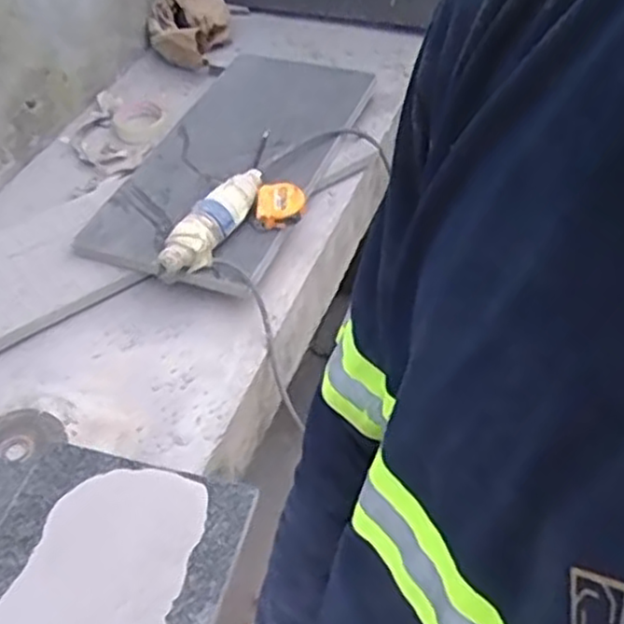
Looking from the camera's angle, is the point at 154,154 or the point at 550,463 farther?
the point at 154,154

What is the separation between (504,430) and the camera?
0.229 metres

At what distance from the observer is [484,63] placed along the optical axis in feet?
0.858

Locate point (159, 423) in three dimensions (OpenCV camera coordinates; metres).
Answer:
(-0.160, 0.118, 0.759)

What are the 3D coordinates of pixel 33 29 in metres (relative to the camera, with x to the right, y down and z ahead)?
(-0.396, -0.401, 1.027)

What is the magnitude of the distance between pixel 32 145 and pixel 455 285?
96.4 cm

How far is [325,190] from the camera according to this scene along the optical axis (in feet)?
3.312

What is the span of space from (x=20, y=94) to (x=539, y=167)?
961 mm

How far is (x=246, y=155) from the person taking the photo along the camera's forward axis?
0.996 m

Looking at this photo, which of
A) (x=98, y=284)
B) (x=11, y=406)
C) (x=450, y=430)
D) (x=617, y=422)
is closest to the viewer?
(x=617, y=422)

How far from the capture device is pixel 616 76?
0.199 meters

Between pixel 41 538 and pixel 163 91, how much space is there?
2.680ft

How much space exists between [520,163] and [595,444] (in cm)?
9.4

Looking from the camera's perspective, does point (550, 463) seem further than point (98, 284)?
No

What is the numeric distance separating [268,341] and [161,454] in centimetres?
18.0

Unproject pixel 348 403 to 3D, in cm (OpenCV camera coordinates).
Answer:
(2.1, 5.2, 40.9)

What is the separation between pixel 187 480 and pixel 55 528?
122 millimetres

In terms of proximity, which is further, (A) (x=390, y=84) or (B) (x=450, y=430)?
(A) (x=390, y=84)

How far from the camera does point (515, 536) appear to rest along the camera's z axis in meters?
0.224

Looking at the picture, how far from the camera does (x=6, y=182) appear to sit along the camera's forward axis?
1.027 meters

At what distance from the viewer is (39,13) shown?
1.034 metres

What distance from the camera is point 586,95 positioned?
0.210 meters

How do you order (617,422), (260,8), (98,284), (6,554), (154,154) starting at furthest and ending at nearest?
1. (260,8)
2. (154,154)
3. (98,284)
4. (6,554)
5. (617,422)
